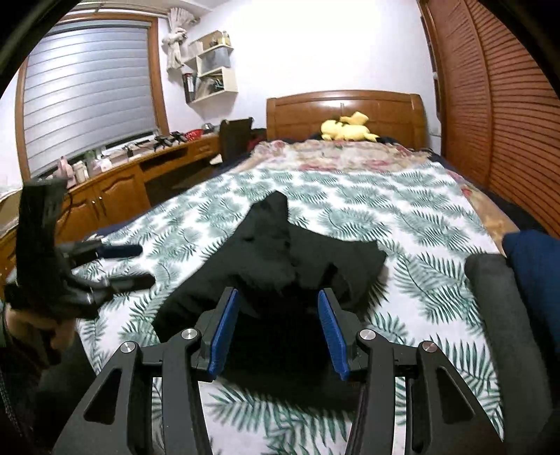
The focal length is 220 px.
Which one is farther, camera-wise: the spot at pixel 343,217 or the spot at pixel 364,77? That would be the spot at pixel 364,77.
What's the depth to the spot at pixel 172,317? Maybe 0.6 ft.
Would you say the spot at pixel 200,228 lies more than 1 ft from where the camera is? yes
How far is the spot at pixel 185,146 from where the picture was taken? About 4.9 ft.
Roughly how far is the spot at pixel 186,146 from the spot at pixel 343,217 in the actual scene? roughly 4.9 ft
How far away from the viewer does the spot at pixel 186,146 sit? About 4.9 ft.
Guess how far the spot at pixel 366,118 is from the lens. 4.6 ft.
